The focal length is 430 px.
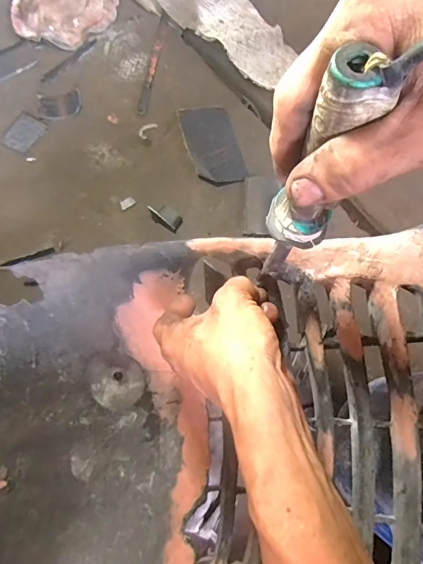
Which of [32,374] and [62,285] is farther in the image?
[32,374]

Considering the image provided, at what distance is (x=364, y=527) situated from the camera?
27.4cm

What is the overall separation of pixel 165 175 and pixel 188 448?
33.7 cm

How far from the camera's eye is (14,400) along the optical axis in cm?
44.9

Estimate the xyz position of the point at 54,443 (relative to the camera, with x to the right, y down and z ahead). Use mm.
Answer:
(-162, 166, 448)

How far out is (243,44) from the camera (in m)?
0.59

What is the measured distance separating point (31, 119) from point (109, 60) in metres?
0.14

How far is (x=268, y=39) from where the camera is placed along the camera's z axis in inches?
24.09

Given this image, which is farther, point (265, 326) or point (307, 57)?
point (265, 326)

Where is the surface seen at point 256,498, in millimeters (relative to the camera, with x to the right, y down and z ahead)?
(22, 106, 212)

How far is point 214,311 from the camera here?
282mm

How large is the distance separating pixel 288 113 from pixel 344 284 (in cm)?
16.2

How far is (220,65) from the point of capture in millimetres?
619

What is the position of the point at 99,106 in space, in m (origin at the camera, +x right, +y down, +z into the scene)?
(-0.153, -0.239, 0.591)

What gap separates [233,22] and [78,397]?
0.54m

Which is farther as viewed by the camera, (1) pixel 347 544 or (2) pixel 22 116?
(2) pixel 22 116

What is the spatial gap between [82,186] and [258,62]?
0.29m

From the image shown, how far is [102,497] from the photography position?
0.42m

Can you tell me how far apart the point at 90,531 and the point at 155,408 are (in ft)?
0.43

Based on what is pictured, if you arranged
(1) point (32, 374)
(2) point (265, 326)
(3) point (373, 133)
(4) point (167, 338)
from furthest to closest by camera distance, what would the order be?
1. (1) point (32, 374)
2. (4) point (167, 338)
3. (2) point (265, 326)
4. (3) point (373, 133)

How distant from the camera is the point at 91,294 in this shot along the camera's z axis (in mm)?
395

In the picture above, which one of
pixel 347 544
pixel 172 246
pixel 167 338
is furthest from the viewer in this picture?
pixel 172 246

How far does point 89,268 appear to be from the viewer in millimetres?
377
